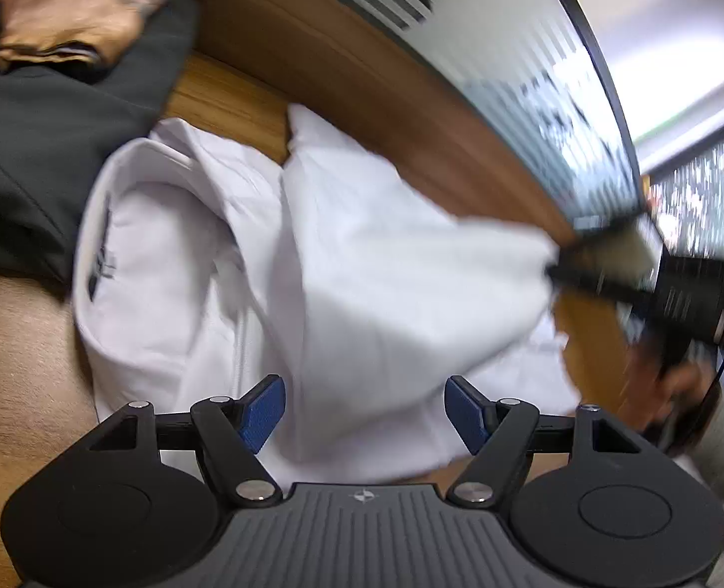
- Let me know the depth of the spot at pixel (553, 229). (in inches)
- roughly 31 in
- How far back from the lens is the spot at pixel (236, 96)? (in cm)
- roughly 27 cm
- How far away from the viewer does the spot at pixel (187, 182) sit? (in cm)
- roughly 20 cm
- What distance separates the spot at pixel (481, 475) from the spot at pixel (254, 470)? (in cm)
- roughly 5 cm
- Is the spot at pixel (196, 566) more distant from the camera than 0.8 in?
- yes
